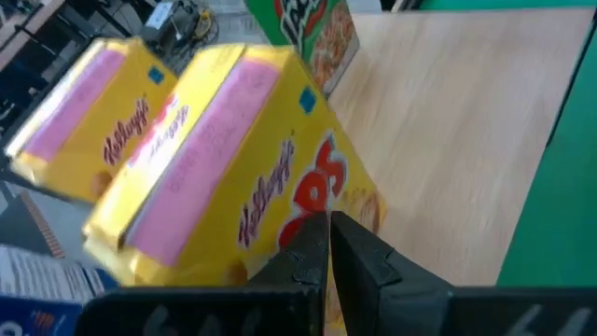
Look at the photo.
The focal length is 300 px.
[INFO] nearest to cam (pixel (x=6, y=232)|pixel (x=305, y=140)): pixel (x=305, y=140)
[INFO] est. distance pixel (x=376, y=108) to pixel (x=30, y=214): 314.7 cm
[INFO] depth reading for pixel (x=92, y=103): 12.4 cm
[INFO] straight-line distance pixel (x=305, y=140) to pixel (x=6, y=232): 337.1 cm
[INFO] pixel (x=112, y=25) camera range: 271.9 cm
